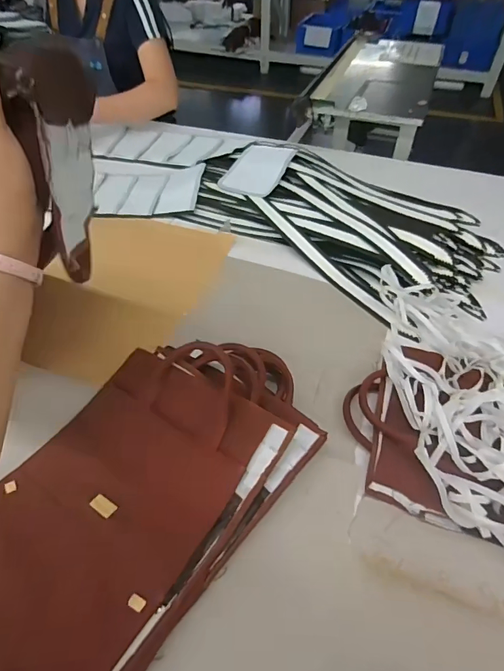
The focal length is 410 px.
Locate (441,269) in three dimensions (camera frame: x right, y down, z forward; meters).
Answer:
(0.335, -0.117, 0.731)

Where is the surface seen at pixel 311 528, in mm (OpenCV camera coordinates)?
(70, 225, 480)

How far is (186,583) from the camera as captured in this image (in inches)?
16.36

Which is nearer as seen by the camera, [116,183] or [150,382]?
[150,382]

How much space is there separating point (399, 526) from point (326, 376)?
226 millimetres

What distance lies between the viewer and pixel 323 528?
1.572 ft

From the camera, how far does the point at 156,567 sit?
41.9 centimetres

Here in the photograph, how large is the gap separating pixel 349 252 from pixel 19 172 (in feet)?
1.990

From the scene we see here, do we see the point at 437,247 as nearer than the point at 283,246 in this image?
Yes

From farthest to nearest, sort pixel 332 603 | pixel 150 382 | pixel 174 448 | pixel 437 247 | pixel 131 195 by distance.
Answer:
pixel 131 195 → pixel 437 247 → pixel 150 382 → pixel 174 448 → pixel 332 603

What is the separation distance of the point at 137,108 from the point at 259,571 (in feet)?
3.938

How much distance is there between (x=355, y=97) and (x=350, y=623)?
106.3cm

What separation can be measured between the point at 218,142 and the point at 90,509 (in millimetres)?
978

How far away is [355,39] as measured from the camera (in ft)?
4.606

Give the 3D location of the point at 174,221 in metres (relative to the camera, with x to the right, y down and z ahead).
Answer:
(-0.163, -0.240, 0.868)

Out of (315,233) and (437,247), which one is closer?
(437,247)

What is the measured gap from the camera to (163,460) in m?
0.485

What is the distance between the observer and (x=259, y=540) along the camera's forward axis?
0.470m

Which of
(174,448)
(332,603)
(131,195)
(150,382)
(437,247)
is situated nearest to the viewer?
(332,603)

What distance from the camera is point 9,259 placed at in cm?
27.1

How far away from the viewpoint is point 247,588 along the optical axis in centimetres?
43.3

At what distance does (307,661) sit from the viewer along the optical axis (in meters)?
0.395

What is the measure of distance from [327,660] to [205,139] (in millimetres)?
1146
